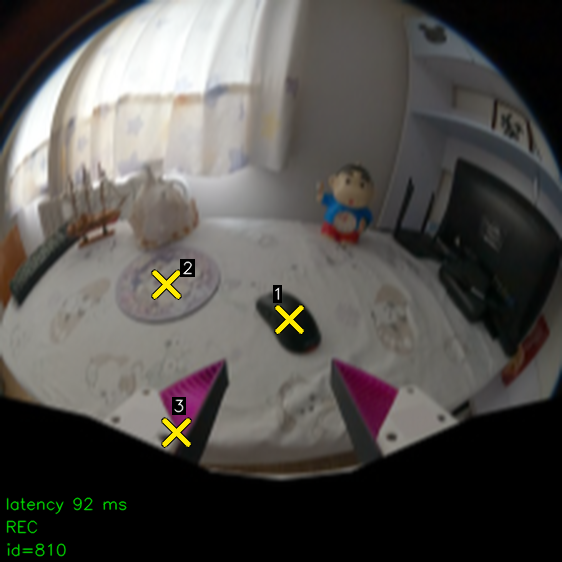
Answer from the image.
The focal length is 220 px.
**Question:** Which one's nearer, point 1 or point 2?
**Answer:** Point 1.

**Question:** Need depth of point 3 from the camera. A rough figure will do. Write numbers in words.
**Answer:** Seven centimetres.

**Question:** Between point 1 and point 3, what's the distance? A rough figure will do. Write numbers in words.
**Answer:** Twenty-six centimetres.

